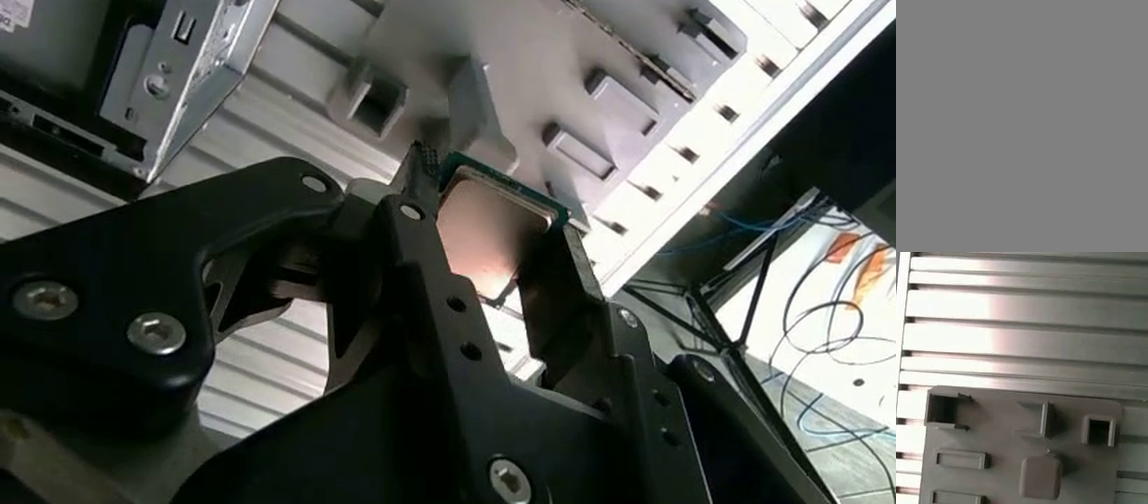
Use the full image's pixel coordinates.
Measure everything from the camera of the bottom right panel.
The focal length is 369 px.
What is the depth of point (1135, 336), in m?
0.412
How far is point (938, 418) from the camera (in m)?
0.395
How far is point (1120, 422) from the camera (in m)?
0.406
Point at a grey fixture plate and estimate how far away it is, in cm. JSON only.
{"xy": [1023, 474], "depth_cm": 26.9}
